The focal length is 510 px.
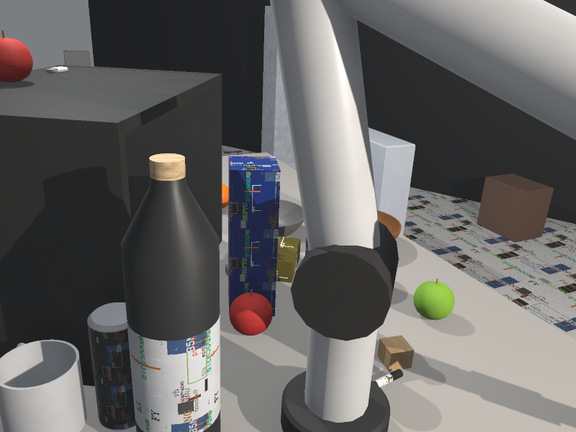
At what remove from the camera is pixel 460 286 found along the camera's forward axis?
0.895m

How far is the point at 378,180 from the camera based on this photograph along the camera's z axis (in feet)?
6.479

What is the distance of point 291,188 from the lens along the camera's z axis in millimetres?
1358

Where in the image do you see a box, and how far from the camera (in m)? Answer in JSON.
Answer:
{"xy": [253, 226], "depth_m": 0.723}

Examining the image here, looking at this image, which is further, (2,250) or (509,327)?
(509,327)

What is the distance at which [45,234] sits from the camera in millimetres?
553

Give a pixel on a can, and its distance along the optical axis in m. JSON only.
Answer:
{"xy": [111, 366], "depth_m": 0.524}

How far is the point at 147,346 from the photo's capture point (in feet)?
1.519

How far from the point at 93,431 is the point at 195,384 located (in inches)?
6.35

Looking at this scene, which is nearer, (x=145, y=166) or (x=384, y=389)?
(x=384, y=389)

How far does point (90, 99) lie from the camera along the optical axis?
2.015ft

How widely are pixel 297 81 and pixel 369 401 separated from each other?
0.358m

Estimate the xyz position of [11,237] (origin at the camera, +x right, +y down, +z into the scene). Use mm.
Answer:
(-301, 23, 558)

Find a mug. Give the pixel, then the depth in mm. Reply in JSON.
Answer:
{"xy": [47, 399], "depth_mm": 510}

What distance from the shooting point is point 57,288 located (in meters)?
0.576

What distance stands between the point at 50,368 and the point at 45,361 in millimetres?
11

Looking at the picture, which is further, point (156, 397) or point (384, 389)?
point (384, 389)

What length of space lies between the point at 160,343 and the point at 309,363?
164mm

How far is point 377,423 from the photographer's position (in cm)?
53.9

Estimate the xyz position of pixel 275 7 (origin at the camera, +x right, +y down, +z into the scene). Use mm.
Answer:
(-10, -171, 420)

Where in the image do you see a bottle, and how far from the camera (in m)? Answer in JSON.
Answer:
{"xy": [173, 306], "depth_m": 0.445}
